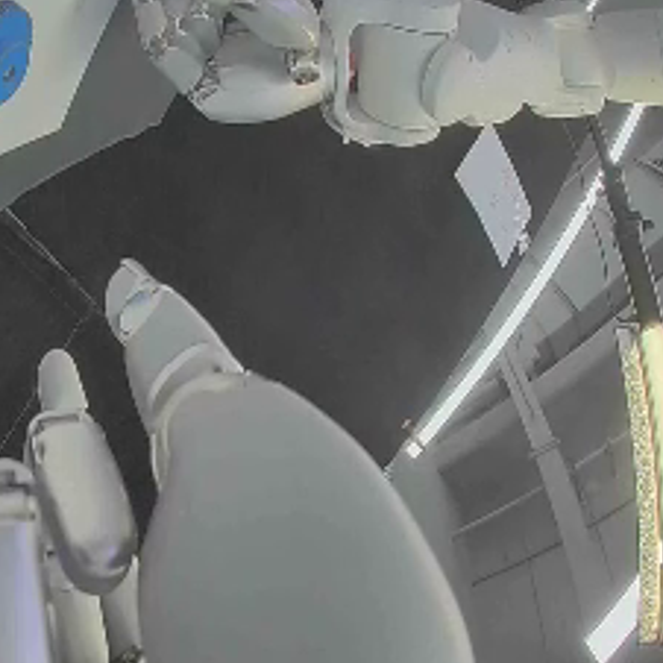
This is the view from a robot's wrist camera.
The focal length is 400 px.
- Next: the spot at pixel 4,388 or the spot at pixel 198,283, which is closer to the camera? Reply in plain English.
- Should be the spot at pixel 4,388.
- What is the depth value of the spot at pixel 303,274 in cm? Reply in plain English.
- The camera is 100.7 centimeters from the spot at pixel 303,274.
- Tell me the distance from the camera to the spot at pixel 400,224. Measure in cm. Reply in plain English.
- It's about 107.3 centimeters away.
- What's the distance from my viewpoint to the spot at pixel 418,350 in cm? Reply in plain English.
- Looks like 116.8 centimeters.
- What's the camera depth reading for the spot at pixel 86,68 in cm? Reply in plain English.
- 28.8 centimeters from the camera.
